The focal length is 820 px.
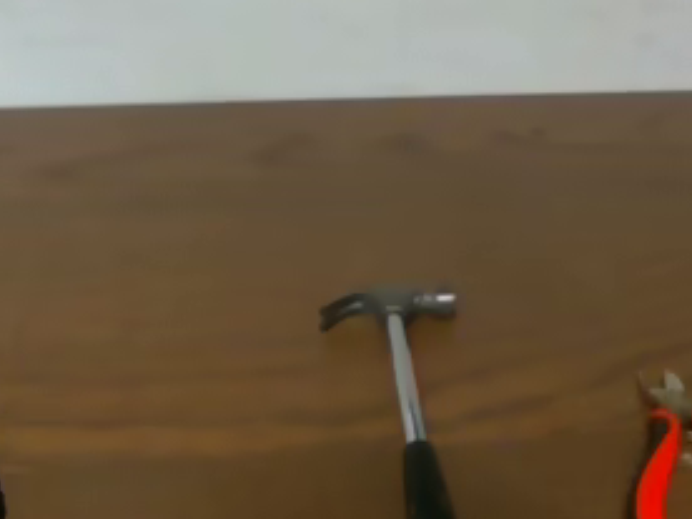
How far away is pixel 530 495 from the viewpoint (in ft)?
1.018

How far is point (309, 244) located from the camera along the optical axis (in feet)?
1.480

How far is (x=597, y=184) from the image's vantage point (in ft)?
1.673

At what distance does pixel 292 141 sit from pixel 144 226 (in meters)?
0.133

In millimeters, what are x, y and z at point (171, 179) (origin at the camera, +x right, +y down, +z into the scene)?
(-108, -51, 513)

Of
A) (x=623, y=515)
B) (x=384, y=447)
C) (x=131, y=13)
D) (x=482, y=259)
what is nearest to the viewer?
(x=623, y=515)

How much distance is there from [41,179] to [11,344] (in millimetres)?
162

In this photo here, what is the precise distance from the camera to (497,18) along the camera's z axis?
581mm

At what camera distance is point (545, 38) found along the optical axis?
1.949 ft

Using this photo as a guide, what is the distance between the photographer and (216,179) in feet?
1.685

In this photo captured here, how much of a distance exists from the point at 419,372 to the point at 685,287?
0.157 meters

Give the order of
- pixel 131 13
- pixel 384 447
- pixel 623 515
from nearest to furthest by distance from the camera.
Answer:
pixel 623 515, pixel 384 447, pixel 131 13

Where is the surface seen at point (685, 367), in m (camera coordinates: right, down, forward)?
(0.155, 0.049, 0.368)

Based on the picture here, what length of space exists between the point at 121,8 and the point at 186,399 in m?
0.314

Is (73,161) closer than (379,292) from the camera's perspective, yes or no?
No

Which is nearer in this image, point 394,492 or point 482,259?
point 394,492

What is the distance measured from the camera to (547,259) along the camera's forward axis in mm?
439

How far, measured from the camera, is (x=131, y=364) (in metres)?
0.372

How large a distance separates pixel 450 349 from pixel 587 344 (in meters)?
0.066

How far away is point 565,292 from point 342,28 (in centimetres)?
26.8

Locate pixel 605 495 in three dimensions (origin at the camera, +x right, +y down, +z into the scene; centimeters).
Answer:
(9.8, 8.9, 31.0)

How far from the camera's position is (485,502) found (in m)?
0.307

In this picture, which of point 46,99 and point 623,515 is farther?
point 46,99
